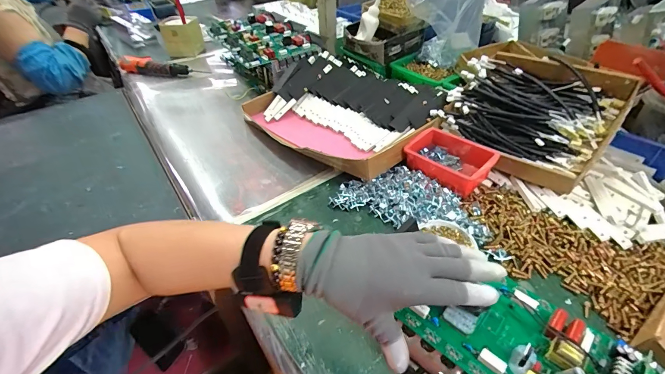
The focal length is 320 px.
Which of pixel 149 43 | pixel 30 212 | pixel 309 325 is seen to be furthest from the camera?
pixel 149 43

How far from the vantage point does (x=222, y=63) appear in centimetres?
118.1

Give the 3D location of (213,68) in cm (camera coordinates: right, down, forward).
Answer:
(-44.7, -44.6, 121.2)

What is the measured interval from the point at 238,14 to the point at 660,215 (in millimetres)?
2061

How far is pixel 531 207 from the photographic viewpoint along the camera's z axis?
22.48 inches

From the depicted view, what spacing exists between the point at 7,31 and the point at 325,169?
3.719 feet

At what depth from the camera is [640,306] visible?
1.437 feet

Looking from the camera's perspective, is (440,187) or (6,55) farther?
(6,55)

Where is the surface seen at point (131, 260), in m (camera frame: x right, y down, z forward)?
(-0.209, 0.076, 0.330)

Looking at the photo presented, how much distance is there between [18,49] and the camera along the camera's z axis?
40.63 inches

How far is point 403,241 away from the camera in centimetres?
32.7

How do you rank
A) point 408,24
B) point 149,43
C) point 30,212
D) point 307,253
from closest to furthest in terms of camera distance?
point 307,253 < point 30,212 < point 408,24 < point 149,43

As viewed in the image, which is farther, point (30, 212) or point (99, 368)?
point (99, 368)

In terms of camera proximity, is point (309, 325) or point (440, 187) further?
point (440, 187)

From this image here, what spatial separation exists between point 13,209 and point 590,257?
3.456ft

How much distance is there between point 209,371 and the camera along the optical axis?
0.78 metres

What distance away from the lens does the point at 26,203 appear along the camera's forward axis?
66.1 cm

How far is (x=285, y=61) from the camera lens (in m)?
0.94

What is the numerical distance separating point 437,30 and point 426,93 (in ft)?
0.92

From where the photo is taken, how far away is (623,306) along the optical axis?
43.8 centimetres

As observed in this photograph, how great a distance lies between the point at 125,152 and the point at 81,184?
137 mm

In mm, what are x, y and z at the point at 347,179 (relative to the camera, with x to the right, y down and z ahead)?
(28, -16, 645)

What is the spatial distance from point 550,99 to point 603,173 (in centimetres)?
17.2
